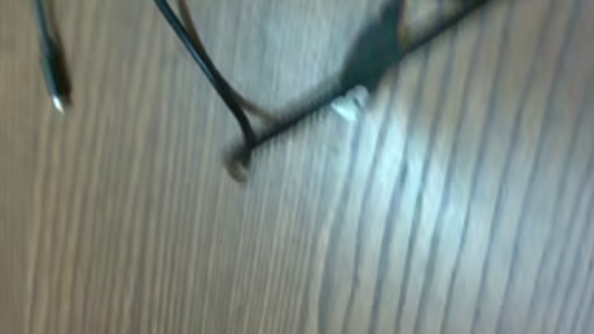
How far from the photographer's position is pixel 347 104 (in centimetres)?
27.3

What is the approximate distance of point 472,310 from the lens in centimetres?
27.7

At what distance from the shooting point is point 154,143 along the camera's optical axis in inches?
12.03

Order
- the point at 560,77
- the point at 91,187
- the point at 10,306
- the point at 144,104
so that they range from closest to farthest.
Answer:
the point at 560,77
the point at 144,104
the point at 91,187
the point at 10,306

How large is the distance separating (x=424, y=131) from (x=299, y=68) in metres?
0.059

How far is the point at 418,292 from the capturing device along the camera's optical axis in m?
0.282

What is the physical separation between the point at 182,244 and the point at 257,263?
0.041m

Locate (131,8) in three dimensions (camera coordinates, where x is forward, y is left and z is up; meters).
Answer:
(0.293, 0.081, 0.077)

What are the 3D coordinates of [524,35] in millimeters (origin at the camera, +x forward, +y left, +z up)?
(248, -85, 50)

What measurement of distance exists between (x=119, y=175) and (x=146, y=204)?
2.1cm

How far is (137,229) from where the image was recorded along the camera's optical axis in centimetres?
32.0

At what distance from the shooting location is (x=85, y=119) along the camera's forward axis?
0.315 meters

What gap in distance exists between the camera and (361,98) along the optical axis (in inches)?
10.66

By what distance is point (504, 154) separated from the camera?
0.851 feet

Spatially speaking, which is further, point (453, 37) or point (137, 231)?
point (137, 231)

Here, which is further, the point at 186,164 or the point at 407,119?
the point at 186,164

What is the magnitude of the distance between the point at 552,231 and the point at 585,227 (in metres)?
0.011

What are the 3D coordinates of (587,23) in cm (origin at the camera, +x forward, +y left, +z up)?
(24.1, -10.5, 5.2)

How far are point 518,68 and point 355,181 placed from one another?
0.260ft

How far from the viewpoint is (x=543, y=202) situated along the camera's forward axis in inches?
10.20

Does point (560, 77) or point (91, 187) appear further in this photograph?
point (91, 187)

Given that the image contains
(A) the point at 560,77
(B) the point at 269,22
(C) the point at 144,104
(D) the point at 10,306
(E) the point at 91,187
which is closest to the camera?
(A) the point at 560,77

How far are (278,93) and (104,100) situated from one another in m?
0.094
